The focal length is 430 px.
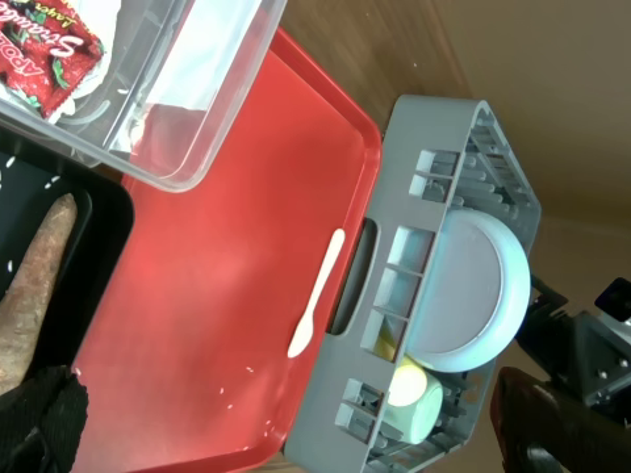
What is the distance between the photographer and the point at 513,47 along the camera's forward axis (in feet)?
1.91

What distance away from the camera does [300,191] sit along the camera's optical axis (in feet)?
1.43

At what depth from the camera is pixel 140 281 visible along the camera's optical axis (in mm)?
316

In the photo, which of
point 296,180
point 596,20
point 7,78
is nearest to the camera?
point 7,78

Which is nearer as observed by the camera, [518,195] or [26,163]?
[26,163]

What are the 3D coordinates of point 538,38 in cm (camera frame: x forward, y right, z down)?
(55.2, 28.0, -24.9)

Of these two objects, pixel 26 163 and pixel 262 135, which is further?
pixel 262 135

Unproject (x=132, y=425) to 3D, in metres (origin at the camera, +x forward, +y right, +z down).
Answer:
(0.337, -0.150, 0.154)

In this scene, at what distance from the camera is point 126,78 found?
0.885ft

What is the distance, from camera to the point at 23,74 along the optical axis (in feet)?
0.68

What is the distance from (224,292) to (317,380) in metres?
0.20

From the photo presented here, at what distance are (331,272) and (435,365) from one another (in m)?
0.15

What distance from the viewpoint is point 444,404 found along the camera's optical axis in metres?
0.79

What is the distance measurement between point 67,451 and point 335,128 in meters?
0.41

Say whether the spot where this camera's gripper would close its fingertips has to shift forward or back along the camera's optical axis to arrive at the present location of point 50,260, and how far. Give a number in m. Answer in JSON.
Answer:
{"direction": "forward", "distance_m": 0.151}

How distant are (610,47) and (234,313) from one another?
536 mm

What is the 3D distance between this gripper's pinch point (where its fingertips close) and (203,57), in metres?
0.22

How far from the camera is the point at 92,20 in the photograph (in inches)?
9.17

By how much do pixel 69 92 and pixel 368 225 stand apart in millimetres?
371

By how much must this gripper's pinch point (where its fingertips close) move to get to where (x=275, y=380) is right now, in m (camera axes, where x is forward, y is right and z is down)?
(0.380, -0.038, 0.127)

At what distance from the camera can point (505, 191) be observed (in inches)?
30.25

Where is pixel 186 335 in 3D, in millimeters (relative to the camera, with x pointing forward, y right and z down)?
(361, -112, 86)

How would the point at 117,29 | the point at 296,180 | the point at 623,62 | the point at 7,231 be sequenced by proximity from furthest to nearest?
the point at 623,62 → the point at 296,180 → the point at 117,29 → the point at 7,231

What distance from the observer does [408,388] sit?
502mm

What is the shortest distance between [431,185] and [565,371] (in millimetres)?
233

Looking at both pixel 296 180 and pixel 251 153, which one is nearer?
pixel 251 153

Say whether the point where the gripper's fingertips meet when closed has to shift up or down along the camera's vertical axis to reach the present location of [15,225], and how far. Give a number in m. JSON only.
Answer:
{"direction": "up", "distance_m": 0.041}
